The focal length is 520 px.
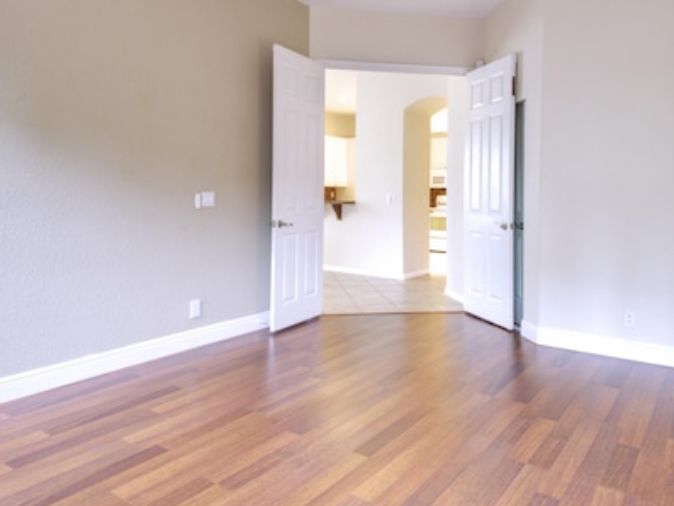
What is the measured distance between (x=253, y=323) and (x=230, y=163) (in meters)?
1.33

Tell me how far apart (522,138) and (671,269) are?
1.46 meters

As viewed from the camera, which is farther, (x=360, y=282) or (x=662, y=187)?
(x=360, y=282)

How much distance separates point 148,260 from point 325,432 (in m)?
1.74

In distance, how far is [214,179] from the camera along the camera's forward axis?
393cm

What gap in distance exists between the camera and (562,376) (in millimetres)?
3342

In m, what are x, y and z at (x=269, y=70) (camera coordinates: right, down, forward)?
(-0.58, -1.57, 4.31)

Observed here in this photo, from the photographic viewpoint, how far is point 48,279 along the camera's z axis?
2.98 meters

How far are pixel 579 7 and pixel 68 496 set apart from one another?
4.12 m

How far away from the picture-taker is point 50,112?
9.46ft

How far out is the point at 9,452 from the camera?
2363 mm

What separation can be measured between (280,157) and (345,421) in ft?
7.51

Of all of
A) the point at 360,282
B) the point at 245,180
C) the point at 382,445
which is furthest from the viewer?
the point at 360,282

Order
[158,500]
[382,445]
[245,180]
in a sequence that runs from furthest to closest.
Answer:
1. [245,180]
2. [382,445]
3. [158,500]

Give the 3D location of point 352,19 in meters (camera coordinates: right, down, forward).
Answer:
(0.14, -2.17, 4.62)

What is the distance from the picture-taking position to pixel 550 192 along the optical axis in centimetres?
385

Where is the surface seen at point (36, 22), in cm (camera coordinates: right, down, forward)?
(-167, -128, 278)

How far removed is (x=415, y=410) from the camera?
2.83 meters

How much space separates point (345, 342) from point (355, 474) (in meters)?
1.92

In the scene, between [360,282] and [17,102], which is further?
[360,282]

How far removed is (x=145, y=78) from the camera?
3.36 m

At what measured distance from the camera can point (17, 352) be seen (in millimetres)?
2900

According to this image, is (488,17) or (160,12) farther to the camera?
(488,17)
